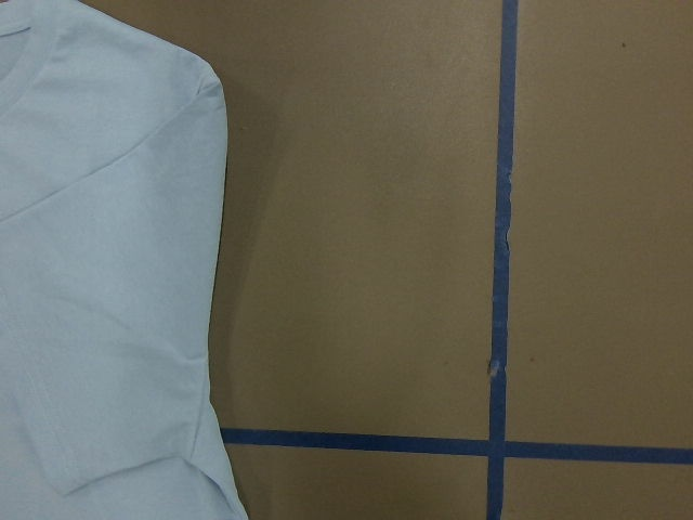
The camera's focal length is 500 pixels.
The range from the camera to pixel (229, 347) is 33cm.
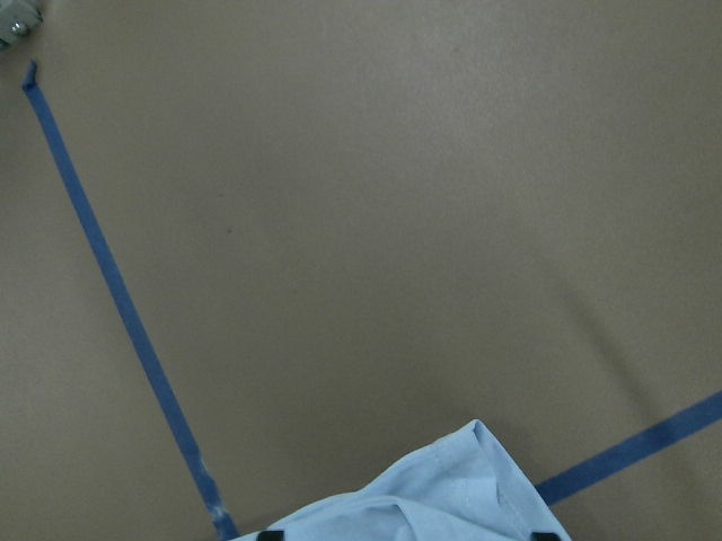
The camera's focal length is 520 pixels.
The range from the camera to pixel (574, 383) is 23cm.
